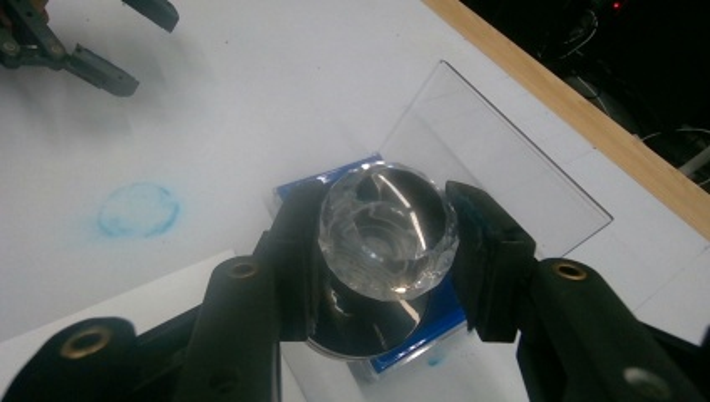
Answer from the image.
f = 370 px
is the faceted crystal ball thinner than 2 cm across No.
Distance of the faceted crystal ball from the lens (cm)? 9.0 cm.
